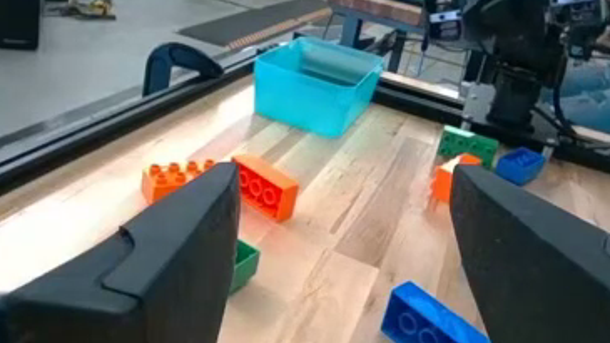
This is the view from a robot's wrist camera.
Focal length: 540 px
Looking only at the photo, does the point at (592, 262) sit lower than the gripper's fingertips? Yes
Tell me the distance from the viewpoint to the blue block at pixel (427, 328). 12.8 inches
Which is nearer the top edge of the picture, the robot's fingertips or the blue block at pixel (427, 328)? The robot's fingertips
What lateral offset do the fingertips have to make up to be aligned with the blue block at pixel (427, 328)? Right: 2.4 inches
